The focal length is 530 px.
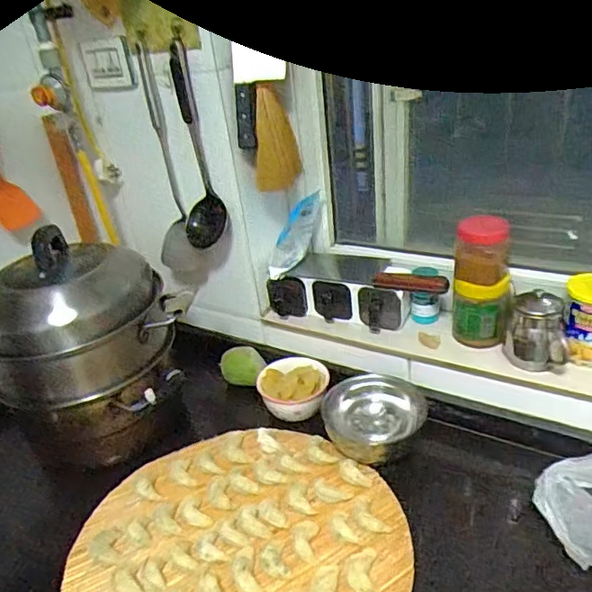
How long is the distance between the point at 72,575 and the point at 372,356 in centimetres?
55.1

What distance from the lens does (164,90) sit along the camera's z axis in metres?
0.90

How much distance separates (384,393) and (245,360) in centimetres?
28.2

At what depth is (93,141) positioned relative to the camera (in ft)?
3.38

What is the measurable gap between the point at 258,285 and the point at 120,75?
0.44 metres

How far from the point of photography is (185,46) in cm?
82.5

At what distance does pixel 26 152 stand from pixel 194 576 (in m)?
0.88

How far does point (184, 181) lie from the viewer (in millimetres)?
981

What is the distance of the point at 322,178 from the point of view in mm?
977

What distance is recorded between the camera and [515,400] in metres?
0.78

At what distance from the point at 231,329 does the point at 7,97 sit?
0.64 meters

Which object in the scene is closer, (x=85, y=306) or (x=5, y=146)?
(x=85, y=306)

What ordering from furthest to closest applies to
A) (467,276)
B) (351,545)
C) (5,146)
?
(5,146) → (467,276) → (351,545)

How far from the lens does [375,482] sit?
756mm

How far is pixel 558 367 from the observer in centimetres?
76.0

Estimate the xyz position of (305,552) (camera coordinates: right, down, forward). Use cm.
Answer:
(1.2, 32.4, 66.7)

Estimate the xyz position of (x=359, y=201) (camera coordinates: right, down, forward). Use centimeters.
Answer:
(14.7, -22.0, 122.9)

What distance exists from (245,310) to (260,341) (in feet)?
0.23

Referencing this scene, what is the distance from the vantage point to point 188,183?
0.99 metres

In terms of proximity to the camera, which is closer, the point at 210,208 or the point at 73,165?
the point at 210,208

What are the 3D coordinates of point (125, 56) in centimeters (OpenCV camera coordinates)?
(-28.8, -40.6, 89.5)

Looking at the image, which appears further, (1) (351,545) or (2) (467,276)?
(2) (467,276)

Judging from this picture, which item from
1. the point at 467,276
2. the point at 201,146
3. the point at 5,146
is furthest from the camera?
the point at 5,146
